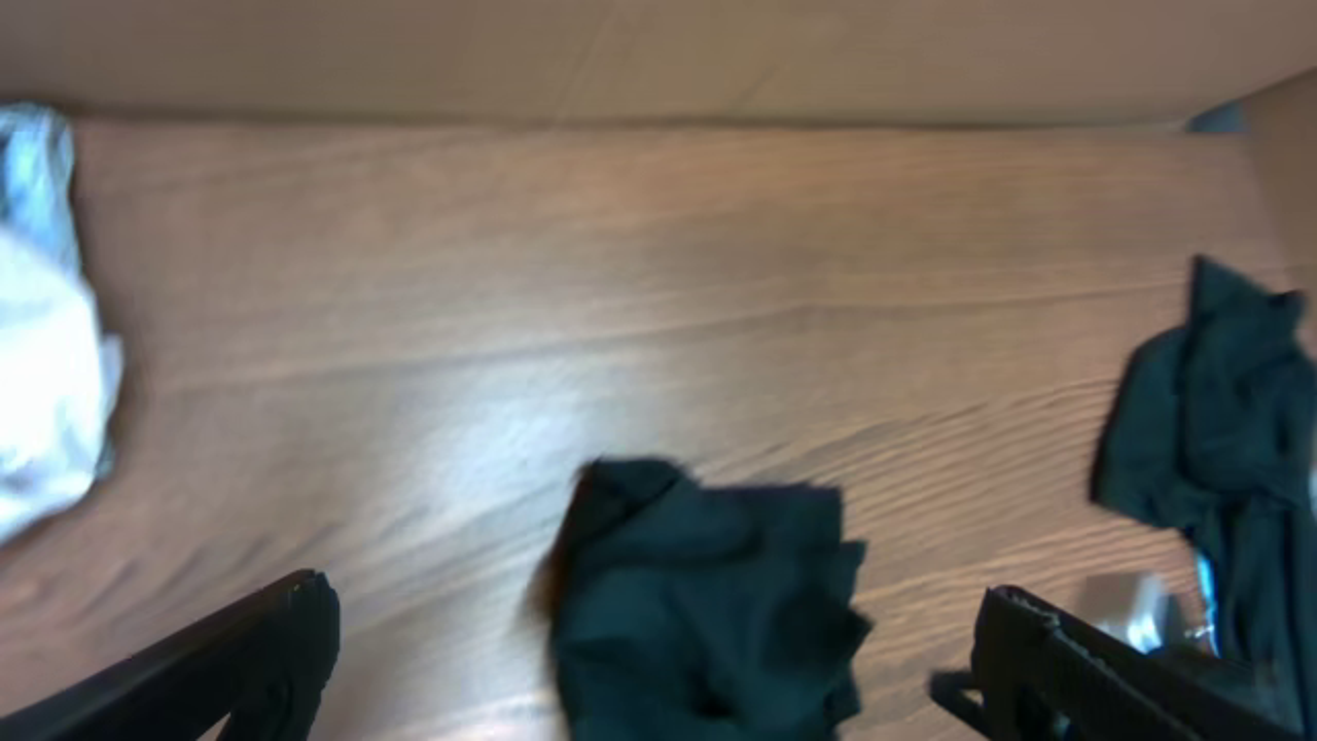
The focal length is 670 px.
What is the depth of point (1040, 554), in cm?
55.9
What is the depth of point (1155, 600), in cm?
24.2
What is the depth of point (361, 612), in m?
0.379
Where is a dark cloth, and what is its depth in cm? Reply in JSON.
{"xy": [710, 630], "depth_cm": 42.2}
